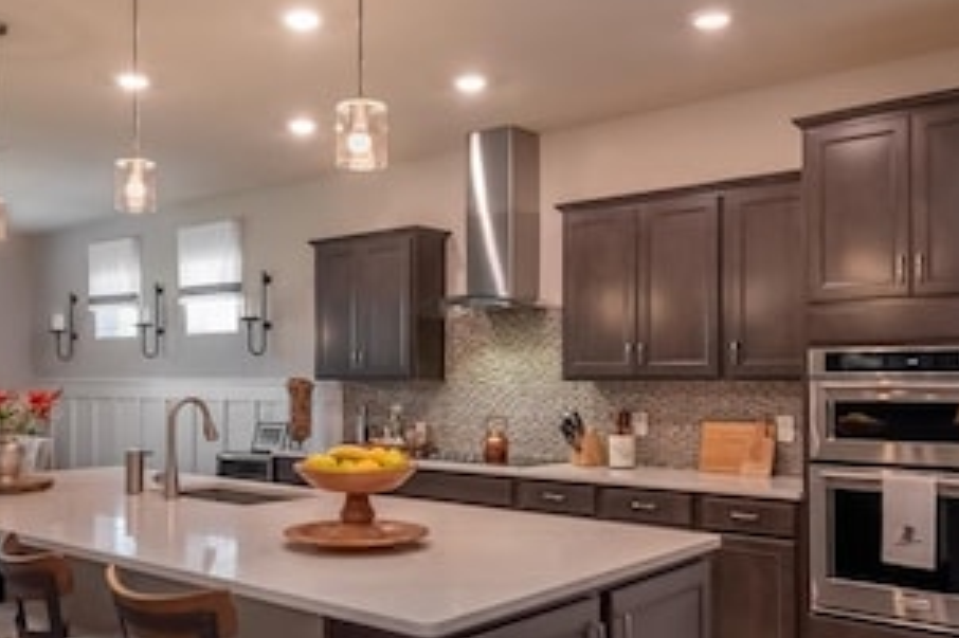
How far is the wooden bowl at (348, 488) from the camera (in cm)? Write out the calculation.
Endpoints: (298, 469), (414, 468)
Real span ≈ 30.0 cm
Span in pixels = √((414 − 298)² + (469 − 468)²) = 116 px
Focal length ≈ 960 px
Distance from the camera = focal length × real span ÷ span in pixels = 960 × 30.0 ÷ 116 = 248.3 cm
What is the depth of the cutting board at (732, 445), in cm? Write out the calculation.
Endpoints: (699, 449), (775, 449)
Real span ≈ 37.1 cm
Span in pixels = 775 − 699 = 76 px
Distance from the camera = focal length × real span ÷ span in pixels = 960 × 37.1 ÷ 76 = 468.6 cm
